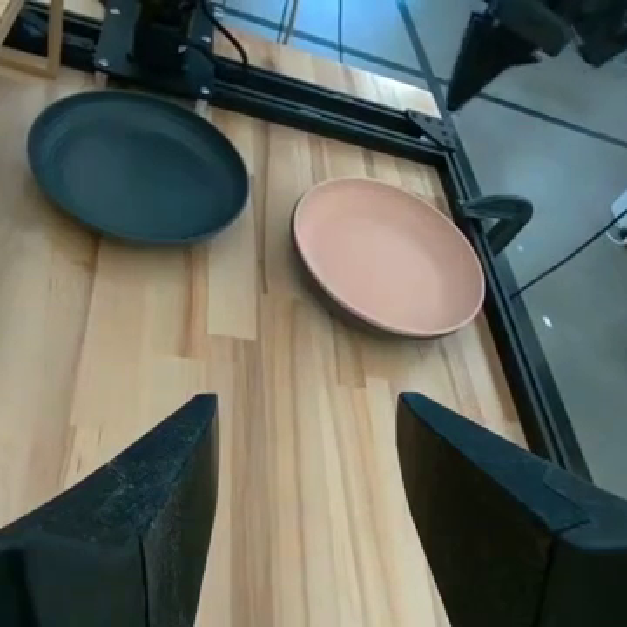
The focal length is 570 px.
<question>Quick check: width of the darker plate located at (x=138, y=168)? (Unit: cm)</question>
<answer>That'd be about 19.6 centimeters.</answer>
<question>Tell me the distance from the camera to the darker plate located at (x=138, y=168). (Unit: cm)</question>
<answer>The depth is 52.6 centimeters.</answer>
